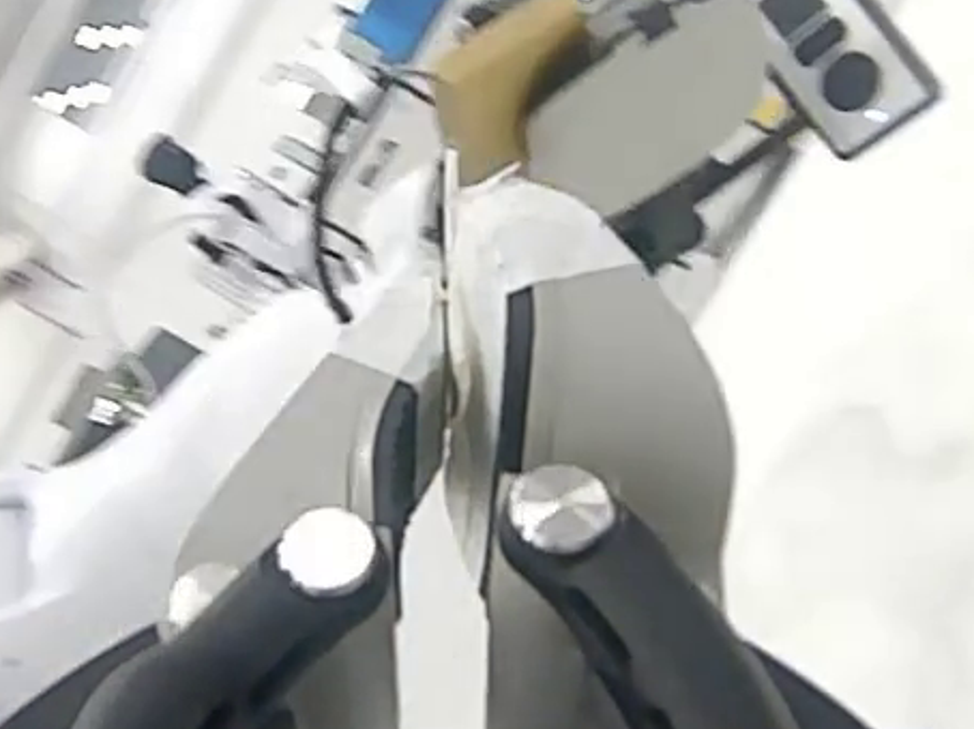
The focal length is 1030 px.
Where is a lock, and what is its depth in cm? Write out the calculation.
Pixel: (513, 71)
Edge pixels: (437, 126), (586, 46)
Size in pixels = √((586 − 437)² + (126 − 46)²) = 169 px
Physical size ≈ 3.5 cm
Distance from the camera = focal length × physical size / size in pixels = 1030 × 3.5 / 169 = 21.3 cm
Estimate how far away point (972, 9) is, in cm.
57.9
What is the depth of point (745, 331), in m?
0.631
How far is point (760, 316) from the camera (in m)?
0.625
